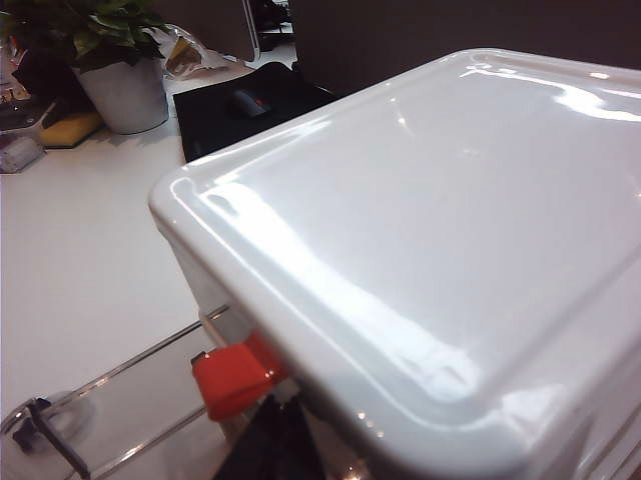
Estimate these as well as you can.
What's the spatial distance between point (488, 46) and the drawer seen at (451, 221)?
about 19.4in
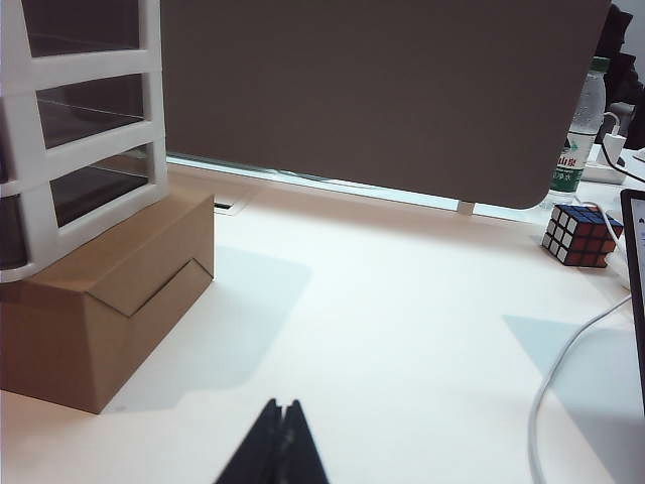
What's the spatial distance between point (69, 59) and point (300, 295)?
about 10.5in
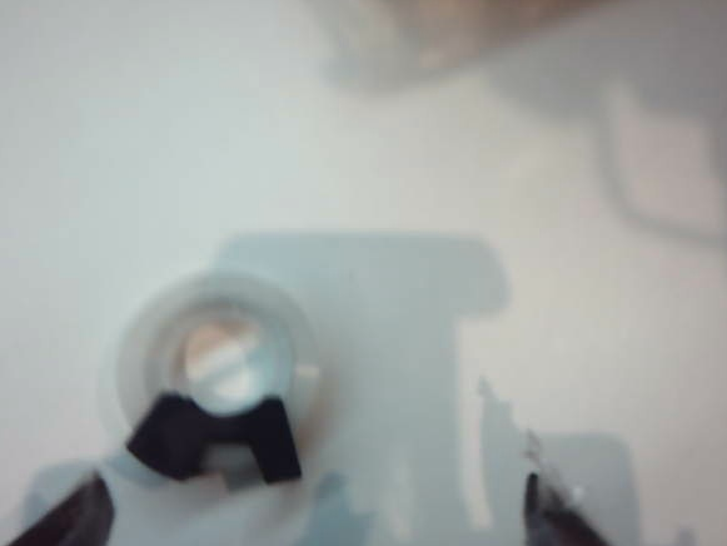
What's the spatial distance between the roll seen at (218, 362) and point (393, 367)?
about 1.9in
